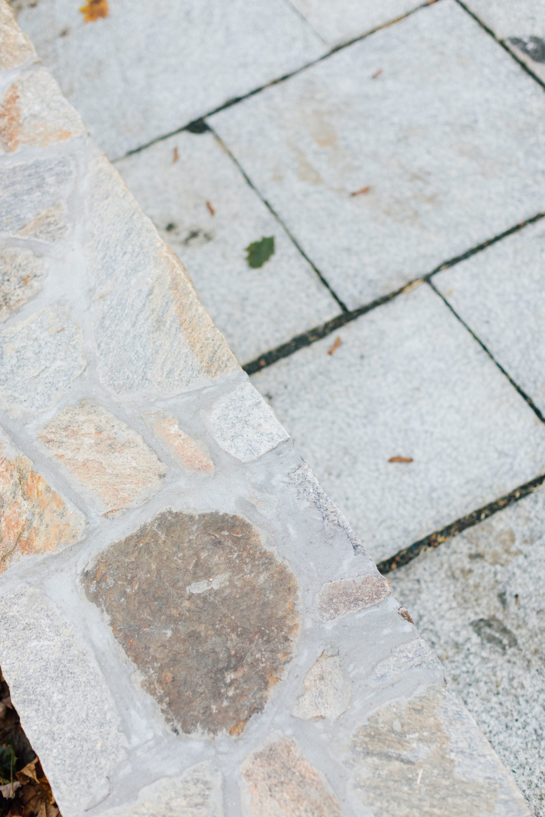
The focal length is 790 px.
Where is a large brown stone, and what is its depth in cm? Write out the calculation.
Pixel: (199, 615)
Opposite edges: (150, 522), (251, 713)
Apparent size = sqrt((251 - 150)^2 + (713 - 522)^2) = 216 px
Physical size: about 25.3 cm
Distance = focal length * physical size / apparent size = 790 * 25.3 / 216 = 92.5 cm
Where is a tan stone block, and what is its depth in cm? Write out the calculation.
Pixel: (104, 456)
Opposite edges: (55, 417), (151, 495)
Apparent size = sqrt((151 - 55)^2 + (495 - 417)^2) = 124 px
Physical size: about 15.6 cm
Distance = focal length * physical size / apparent size = 790 * 15.6 / 124 = 99.4 cm
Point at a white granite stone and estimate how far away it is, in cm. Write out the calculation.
Pixel: (221, 242)
Opposite edges: (154, 145), (293, 333)
Apparent size = sqrt((293 - 154)^2 + (333 - 145)^2) = 234 px
Physical size: about 41.3 cm
Distance = focal length * physical size / apparent size = 790 * 41.3 / 234 = 139.4 cm
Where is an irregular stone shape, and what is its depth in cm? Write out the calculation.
Pixel: (143, 299)
Opposite edges: (92, 167), (181, 390)
Apparent size = sqrt((181 - 92)^2 + (390 - 167)^2) = 240 px
Physical size: about 31.7 cm
Distance = focal length * physical size / apparent size = 790 * 31.7 / 240 = 104.3 cm
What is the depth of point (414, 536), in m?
1.21
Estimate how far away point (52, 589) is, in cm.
93.9
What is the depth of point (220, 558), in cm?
94.0
